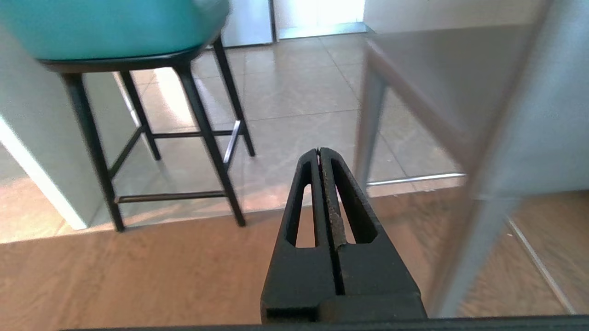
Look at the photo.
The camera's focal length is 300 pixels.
From where this photo was taken, how far away is point [250, 55], in centimetres? Number only. Answer: 213.7
I want to know how far point [518, 136] is from the camera. Answer in centimetres. Number only. Answer: 24.7
How far is point [567, 270] from where the picture was taken, in centimetres? Number only. Answer: 77.3
Estimate the distance from the camera to point [272, 94]. Answer in centimetres. Number only. Answer: 164.9
Let me know the depth of point [58, 31]. Answer in centimetres. Number only. Answer: 54.5
Who is nearer to the camera, point [485, 143] or point [397, 191]? Answer: point [485, 143]
Estimate the real-world distance between point [518, 136] and point [250, 55]. Answer in centimetres. Number only. Answer: 210.9
